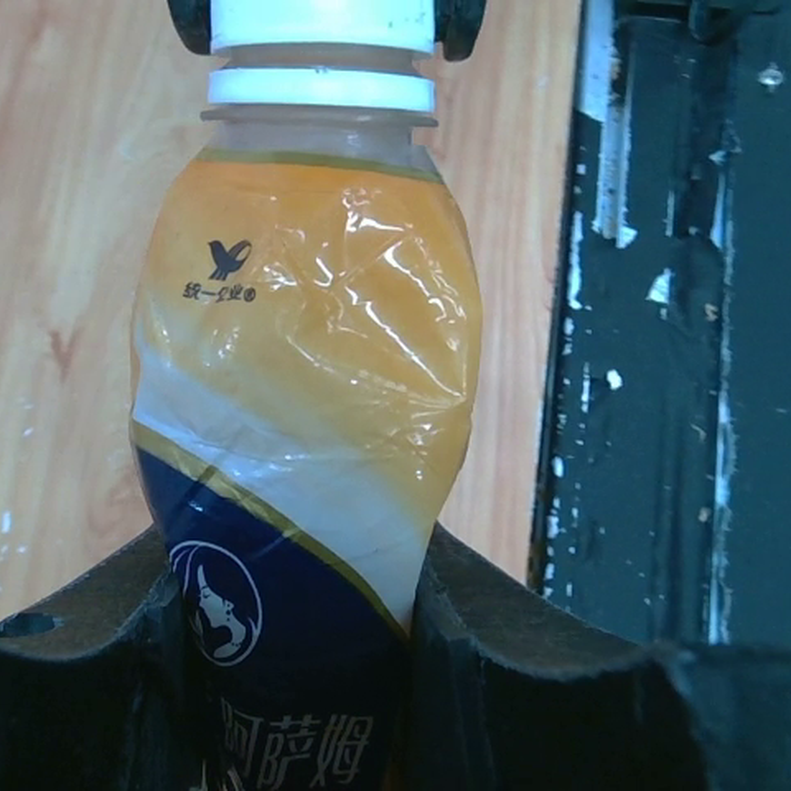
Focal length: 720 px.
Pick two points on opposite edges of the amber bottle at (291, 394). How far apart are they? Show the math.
True span: about 4.1 cm
Opposite edges: (132, 392), (475, 398)
Span in the image = sqrt((475 - 132)^2 + (398 - 392)^2) = 343 px
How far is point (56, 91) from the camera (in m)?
0.33
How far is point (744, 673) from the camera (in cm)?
3.4
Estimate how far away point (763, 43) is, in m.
0.31
